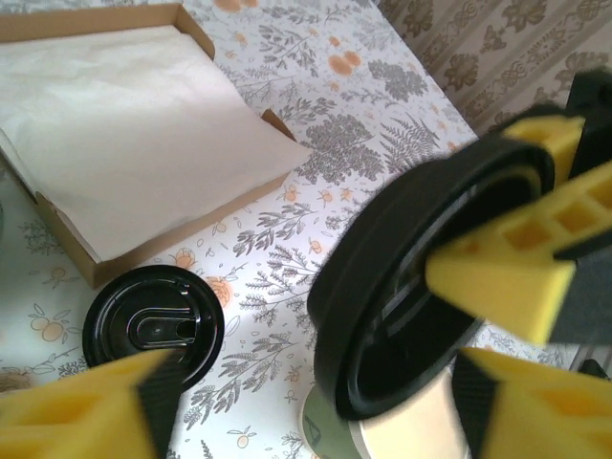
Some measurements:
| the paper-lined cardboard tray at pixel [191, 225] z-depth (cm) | 28.9 |
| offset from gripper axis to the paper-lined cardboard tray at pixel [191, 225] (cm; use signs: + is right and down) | (-9.4, 5.1) |
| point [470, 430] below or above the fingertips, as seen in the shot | below |
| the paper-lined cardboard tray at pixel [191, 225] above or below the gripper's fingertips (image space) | above |
